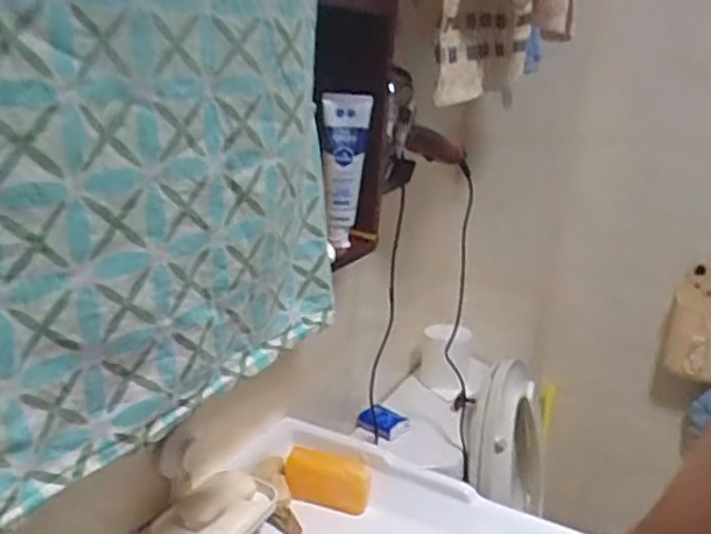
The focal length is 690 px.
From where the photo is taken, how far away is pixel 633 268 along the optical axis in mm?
1429

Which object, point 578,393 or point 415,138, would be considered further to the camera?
point 578,393

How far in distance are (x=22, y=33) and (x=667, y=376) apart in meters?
1.442

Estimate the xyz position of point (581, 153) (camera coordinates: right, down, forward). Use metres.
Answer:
(0.408, -0.205, 1.242)

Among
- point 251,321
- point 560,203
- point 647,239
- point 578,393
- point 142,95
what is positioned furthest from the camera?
point 578,393

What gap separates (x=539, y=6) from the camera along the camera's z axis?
85.2cm

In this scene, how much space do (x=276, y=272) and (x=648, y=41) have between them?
3.419ft

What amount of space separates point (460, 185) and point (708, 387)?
0.686 meters

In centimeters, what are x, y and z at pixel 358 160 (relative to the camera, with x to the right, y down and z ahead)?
(0.3, -11.3, 73.0)

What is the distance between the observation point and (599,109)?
4.049ft

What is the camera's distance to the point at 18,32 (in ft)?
1.029

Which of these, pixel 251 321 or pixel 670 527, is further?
pixel 251 321

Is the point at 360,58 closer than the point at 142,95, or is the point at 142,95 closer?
the point at 142,95

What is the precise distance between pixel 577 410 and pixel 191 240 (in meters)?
1.342

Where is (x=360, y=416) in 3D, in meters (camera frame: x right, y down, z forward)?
(0.009, 0.257, 1.179)

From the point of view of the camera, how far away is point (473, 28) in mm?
872

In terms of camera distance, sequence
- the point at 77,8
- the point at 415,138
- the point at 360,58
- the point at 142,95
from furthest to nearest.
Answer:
the point at 415,138 → the point at 360,58 → the point at 142,95 → the point at 77,8

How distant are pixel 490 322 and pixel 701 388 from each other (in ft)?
1.675

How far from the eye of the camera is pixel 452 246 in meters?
1.422

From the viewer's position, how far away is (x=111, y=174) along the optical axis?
1.230 feet

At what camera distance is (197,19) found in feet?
1.283

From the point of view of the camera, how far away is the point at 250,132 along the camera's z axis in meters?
0.464

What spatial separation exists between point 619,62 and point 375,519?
35.95 inches
